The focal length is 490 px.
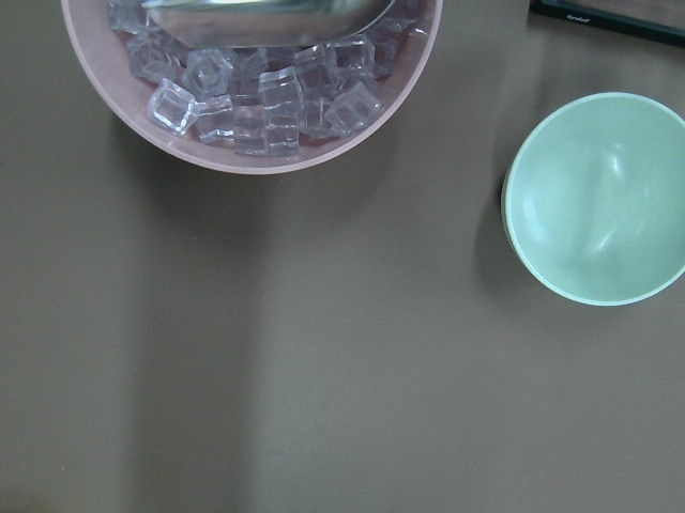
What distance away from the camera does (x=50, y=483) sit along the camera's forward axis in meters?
0.37

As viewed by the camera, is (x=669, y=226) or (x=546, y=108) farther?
(x=546, y=108)

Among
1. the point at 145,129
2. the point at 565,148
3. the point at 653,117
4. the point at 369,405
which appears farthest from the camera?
the point at 369,405

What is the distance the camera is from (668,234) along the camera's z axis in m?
0.34

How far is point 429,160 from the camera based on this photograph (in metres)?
0.36

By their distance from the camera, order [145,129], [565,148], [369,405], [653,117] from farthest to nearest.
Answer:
1. [369,405]
2. [565,148]
3. [653,117]
4. [145,129]

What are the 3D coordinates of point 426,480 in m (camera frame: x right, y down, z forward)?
(0.064, 0.174, 0.381)

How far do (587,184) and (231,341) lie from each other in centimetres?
28.6

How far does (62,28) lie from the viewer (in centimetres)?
34.8

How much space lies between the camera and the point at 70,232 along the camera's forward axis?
0.36 m

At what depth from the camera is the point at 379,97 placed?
290 mm

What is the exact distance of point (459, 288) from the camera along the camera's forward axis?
1.214 feet

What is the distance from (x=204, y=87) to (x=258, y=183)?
83 millimetres

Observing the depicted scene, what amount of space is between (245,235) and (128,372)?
0.14 meters

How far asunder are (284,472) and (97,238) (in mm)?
223

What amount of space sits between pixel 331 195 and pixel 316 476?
21.4 cm

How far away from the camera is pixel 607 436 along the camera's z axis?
0.38 meters

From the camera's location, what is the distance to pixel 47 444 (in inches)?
14.61

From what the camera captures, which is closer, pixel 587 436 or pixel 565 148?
pixel 565 148

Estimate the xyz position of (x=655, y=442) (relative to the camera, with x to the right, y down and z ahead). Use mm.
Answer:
(242, 147, 383)

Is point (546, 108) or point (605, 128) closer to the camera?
point (605, 128)

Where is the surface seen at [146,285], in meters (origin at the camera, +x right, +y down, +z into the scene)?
(-0.145, 0.023, 0.364)

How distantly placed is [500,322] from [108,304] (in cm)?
29.1
